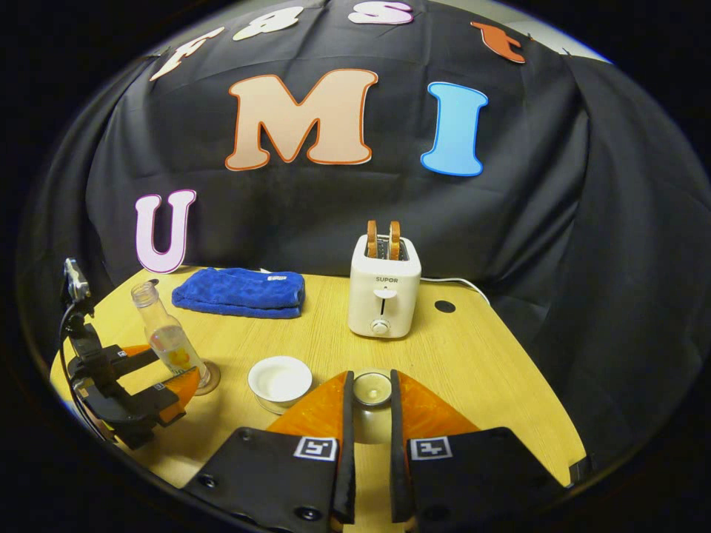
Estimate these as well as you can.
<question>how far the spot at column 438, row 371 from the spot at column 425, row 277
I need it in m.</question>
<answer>0.352 meters</answer>
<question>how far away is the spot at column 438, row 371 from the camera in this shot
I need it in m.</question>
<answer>0.359 meters</answer>
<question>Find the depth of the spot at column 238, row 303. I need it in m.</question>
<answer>0.498 meters</answer>
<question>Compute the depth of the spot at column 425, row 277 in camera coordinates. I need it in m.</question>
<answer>0.661 meters</answer>
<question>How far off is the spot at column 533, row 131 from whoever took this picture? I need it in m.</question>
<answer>0.421 meters</answer>
